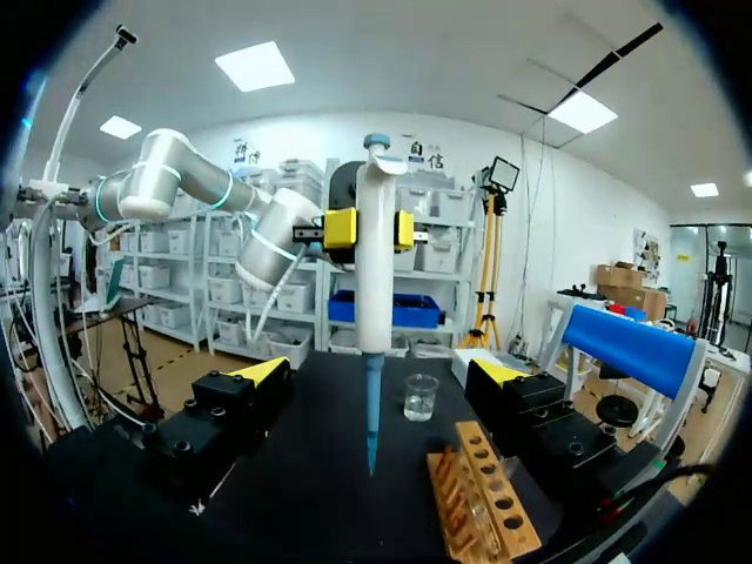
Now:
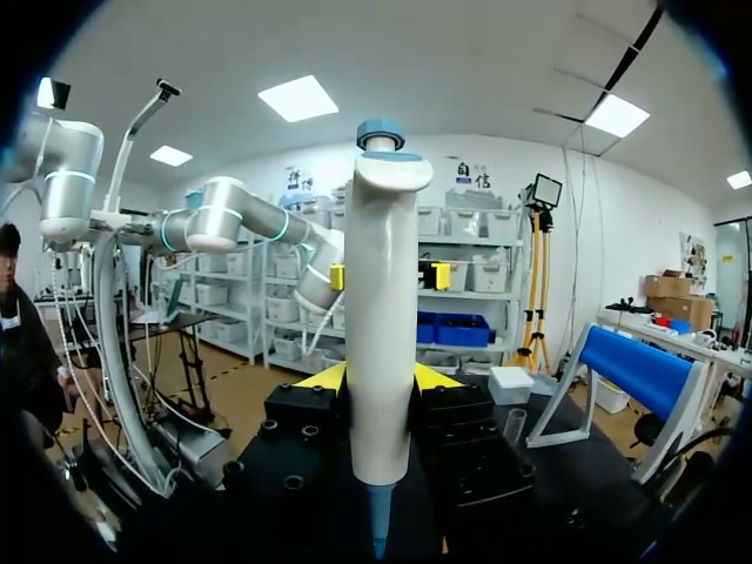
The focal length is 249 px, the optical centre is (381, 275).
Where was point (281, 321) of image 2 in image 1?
[224, 303]
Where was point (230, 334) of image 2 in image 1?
[174, 319]
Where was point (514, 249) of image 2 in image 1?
[464, 230]
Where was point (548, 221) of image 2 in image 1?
[502, 204]
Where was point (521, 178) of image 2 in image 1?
[476, 160]
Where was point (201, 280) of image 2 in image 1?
[144, 261]
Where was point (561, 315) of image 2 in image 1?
[511, 298]
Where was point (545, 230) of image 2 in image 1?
[498, 213]
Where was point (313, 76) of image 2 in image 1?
[274, 43]
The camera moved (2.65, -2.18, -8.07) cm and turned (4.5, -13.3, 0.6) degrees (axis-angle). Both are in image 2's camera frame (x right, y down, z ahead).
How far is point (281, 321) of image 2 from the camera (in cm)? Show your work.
Match in image 1: (224, 303)
Lens distortion: too large to triangulate
Estimated depth ≈ 222.1 cm
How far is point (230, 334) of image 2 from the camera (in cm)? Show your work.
Match in image 1: (174, 319)
Lens distortion: too large to triangulate
Estimated depth ≈ 251.7 cm
